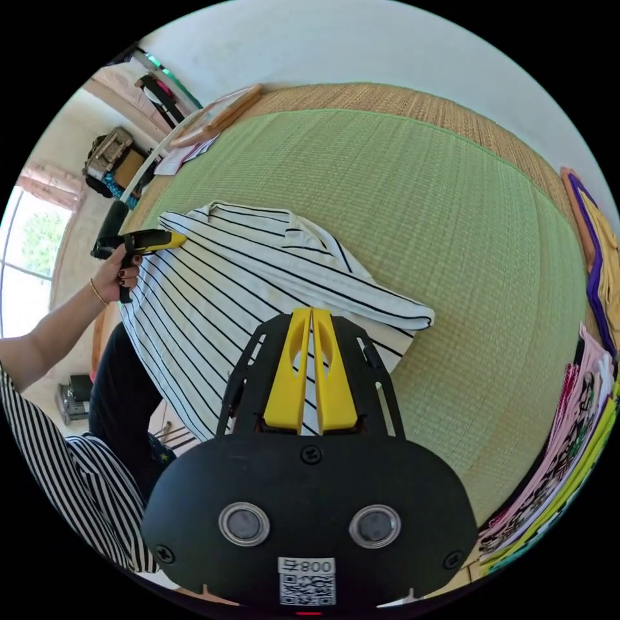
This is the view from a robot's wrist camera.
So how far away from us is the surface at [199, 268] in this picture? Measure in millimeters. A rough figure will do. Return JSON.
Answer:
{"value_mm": 289}
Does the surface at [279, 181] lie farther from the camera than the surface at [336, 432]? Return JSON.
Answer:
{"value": true}
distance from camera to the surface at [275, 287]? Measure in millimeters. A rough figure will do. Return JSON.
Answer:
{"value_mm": 238}
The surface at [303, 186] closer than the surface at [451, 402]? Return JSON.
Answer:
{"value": false}
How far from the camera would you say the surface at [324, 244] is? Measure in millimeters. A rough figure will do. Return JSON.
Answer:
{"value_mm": 225}
